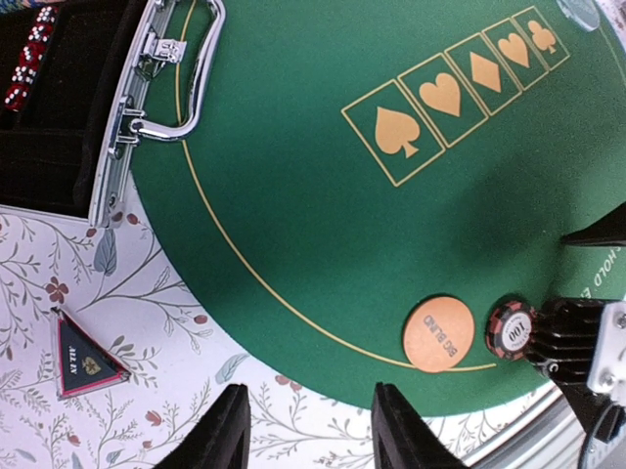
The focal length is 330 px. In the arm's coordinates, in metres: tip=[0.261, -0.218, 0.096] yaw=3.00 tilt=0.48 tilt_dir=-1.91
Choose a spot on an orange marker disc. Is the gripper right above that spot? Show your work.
Orange marker disc: pixel (440, 329)
Where the gripper would land: (296, 325)
Gap right in the image ≈ 0.088 m
Gap up in the image ≈ -0.008 m
Image right, in the arm's axes = (cos(yaw), sin(yaw)) = (cos(3.00), sin(3.00)) = (-0.990, 0.141)
Image up, in the arm's axes = (-sin(yaw), cos(yaw)) = (-0.141, -0.990)
Move = gap right · image right + gap up · image up = 0.088 · (-0.990, 0.141) + (-0.008) · (-0.141, -0.990) = (-0.086, 0.020) m
Goal = tip + move = (0.261, -0.218) + (-0.086, 0.020) = (0.175, -0.198) m
Length of the move = √((-0.086)² + 0.020²) = 0.088 m
Lined up (within 0.02 m)? 0.088 ≥ 0.02, so no
